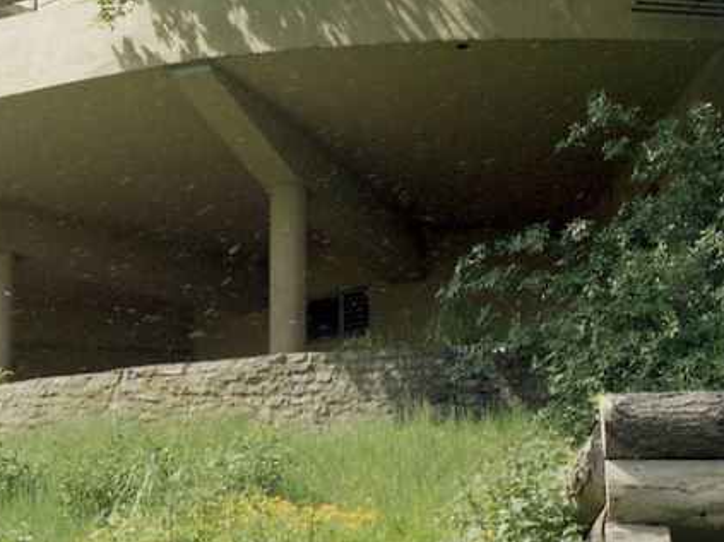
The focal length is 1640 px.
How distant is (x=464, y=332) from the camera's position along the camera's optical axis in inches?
732

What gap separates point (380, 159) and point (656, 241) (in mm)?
7515

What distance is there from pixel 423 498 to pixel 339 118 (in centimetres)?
860

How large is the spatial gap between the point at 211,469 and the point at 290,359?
15.2ft

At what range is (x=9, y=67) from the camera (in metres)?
19.9

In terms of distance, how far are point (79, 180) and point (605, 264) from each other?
9977mm

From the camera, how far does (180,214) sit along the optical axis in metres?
25.0

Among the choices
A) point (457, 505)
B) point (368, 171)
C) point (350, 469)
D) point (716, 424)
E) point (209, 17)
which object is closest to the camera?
point (716, 424)

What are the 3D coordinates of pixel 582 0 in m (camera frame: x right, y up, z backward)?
(2.44, 2.99, -17.96)

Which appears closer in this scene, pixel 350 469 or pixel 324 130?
pixel 350 469

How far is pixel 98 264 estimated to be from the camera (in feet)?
87.4

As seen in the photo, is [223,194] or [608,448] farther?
[223,194]

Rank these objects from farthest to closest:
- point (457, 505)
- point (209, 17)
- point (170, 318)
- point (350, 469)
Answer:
point (170, 318) > point (209, 17) > point (350, 469) > point (457, 505)

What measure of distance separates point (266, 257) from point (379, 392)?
10.5m

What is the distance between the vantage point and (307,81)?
19278mm

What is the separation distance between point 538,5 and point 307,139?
14.2 ft

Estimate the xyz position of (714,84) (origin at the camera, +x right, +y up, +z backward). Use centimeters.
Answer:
(407, 216, -1868)

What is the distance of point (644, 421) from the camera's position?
26.7 feet

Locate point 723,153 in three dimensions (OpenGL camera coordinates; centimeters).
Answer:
(348, 114, -1558)

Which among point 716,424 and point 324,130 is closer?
point 716,424

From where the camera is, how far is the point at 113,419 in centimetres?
1816

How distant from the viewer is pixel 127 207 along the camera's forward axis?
80.5 ft

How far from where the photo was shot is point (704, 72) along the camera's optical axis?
18610 millimetres
